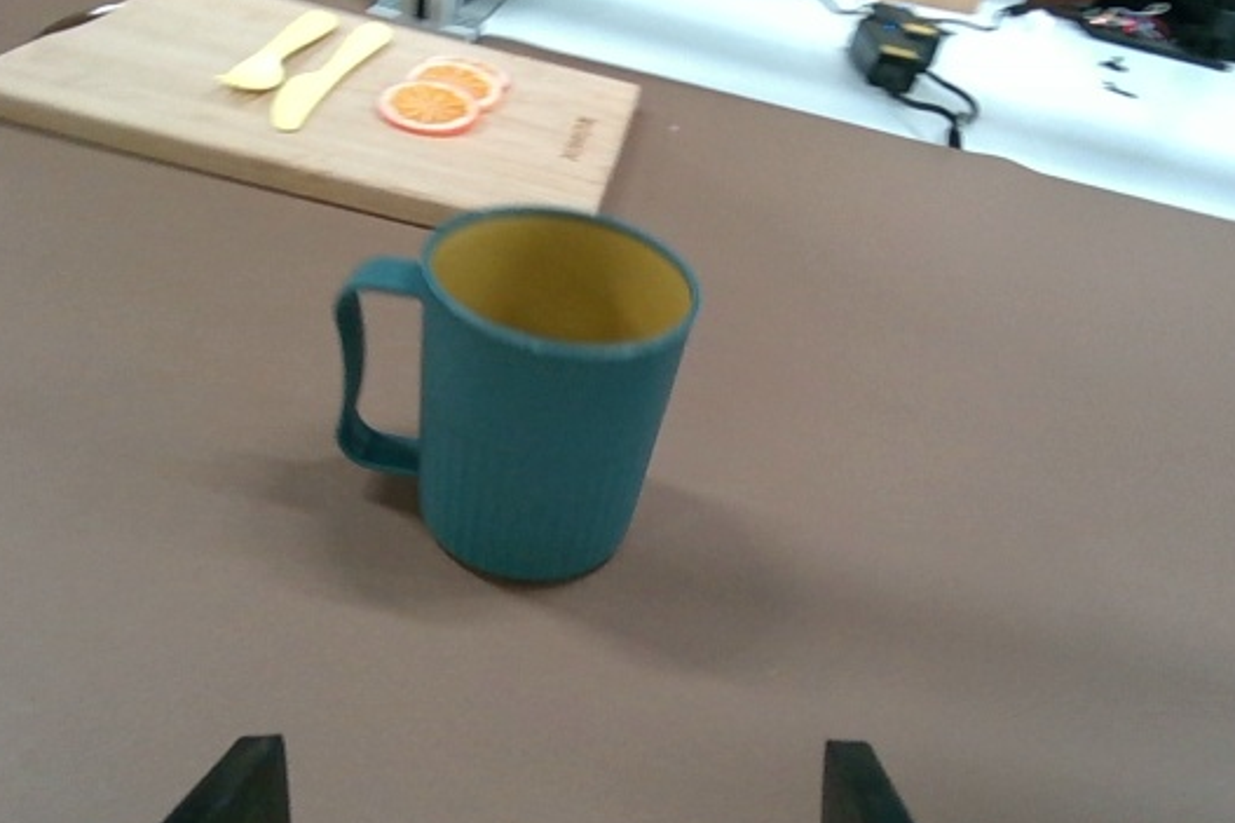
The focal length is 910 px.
Question: How far is the cup from me, looking through this camera, in centimetres? Just the number.
Answer: 25.7

Question: will need to grip the cup, how wide is it
In centimetres, please. Just the number.
Answer: 10.6

